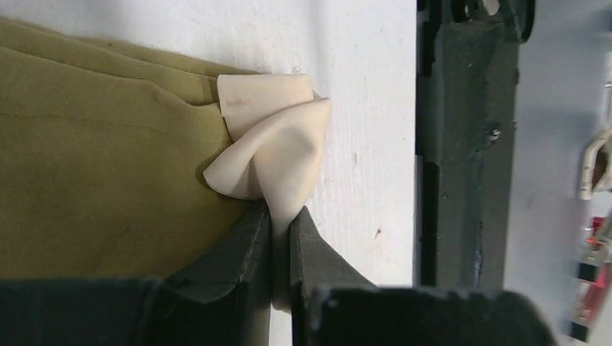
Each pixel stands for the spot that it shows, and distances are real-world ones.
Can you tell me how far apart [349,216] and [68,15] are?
145 millimetres

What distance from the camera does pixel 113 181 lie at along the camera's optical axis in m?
0.107

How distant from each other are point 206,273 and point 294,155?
0.180ft

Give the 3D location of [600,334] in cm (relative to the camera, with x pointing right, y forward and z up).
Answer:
(63.8, 84.5, -35.1)

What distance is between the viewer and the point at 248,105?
0.121 m

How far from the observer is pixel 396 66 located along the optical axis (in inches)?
8.03

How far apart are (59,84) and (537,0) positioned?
0.383 m

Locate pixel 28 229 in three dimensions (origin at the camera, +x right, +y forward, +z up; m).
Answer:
(-0.070, 0.094, -0.014)

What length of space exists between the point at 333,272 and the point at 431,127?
194 mm

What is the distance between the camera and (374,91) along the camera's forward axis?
0.194m

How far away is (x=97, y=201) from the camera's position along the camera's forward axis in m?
0.105

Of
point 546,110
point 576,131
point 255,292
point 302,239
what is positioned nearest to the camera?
point 255,292

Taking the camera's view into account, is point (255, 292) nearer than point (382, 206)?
Yes

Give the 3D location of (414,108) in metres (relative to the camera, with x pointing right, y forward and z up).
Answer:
(0.068, 0.243, 0.041)

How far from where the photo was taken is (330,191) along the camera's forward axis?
0.599 ft

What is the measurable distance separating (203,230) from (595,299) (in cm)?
91.5

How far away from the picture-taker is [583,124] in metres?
0.542

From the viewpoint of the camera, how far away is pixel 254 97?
0.121m

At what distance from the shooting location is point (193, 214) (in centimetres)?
12.5

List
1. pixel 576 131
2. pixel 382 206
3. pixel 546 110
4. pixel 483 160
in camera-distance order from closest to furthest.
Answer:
pixel 382 206 → pixel 483 160 → pixel 546 110 → pixel 576 131

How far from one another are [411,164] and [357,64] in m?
0.077

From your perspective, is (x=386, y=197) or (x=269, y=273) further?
(x=386, y=197)

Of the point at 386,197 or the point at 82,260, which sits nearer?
the point at 82,260
